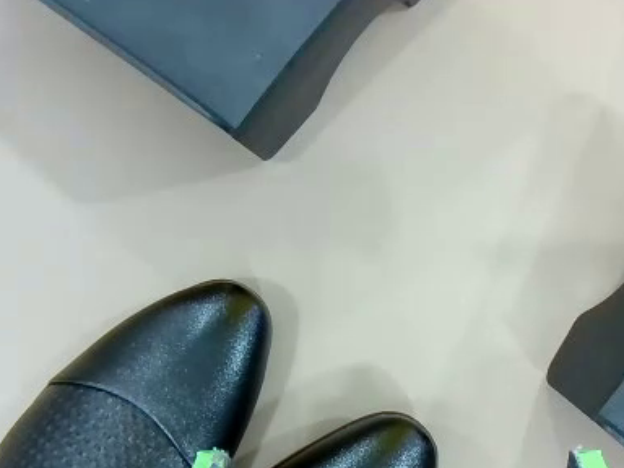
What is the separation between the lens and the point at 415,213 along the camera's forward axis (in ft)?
0.92

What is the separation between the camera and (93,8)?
228 millimetres

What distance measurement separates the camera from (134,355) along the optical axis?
22.0 centimetres

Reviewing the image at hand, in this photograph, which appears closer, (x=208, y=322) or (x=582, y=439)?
(x=208, y=322)

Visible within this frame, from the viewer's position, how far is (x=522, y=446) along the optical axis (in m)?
0.25

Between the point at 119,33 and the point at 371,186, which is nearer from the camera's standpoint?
the point at 119,33

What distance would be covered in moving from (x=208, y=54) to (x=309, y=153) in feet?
0.26

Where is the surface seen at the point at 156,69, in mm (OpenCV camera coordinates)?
(-62, -66, 223)

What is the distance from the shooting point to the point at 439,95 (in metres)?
0.30

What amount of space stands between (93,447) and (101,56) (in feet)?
0.66

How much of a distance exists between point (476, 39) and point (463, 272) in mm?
133

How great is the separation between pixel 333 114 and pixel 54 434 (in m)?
0.19

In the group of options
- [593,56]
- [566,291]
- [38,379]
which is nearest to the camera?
[38,379]

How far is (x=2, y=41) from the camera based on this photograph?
0.29 metres

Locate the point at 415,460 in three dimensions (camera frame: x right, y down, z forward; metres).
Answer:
(0.040, 0.090, 0.219)

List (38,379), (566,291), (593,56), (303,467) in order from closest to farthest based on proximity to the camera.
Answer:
(303,467) → (38,379) → (566,291) → (593,56)

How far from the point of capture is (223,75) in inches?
8.70

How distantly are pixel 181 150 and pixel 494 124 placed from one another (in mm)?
159

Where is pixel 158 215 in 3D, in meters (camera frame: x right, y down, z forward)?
(-0.073, -0.010, 0.273)

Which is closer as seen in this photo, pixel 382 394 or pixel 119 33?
pixel 119 33

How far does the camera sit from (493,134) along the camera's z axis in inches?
11.51

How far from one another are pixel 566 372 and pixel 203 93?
19.8 centimetres

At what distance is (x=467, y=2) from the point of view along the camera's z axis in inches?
12.31
